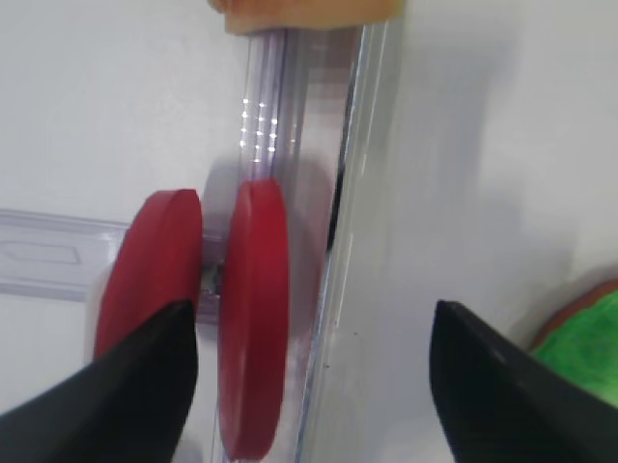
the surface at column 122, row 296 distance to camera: 105 millimeters
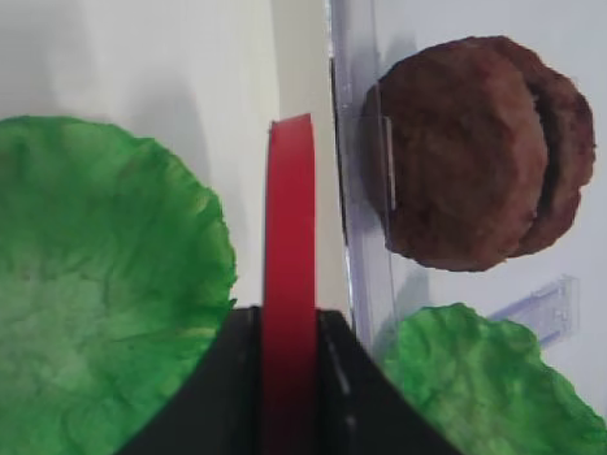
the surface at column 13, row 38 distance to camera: 188 millimeters
